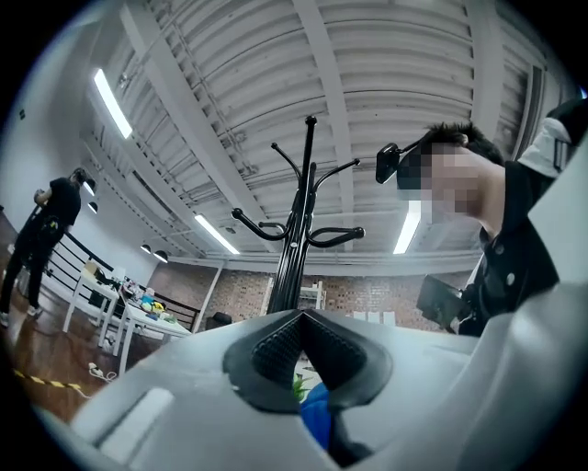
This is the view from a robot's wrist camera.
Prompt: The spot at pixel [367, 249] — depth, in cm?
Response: About 291.2 cm.

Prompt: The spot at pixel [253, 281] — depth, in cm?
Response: About 342.6 cm.

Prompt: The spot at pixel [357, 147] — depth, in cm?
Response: About 140.8 cm.

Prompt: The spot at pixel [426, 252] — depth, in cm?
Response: About 208.5 cm.

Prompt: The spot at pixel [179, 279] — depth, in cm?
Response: About 411.2 cm.

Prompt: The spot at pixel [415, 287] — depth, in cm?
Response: About 224.8 cm.

